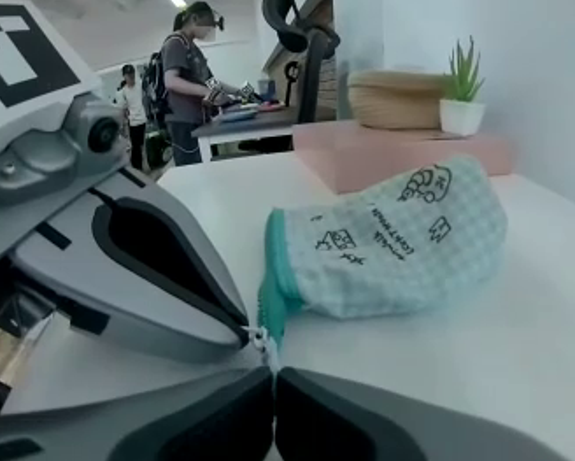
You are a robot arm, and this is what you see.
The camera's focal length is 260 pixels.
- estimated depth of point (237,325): 12.2 cm
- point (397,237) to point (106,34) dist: 562.7 cm
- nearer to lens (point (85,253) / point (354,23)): point (85,253)
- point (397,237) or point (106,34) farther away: point (106,34)
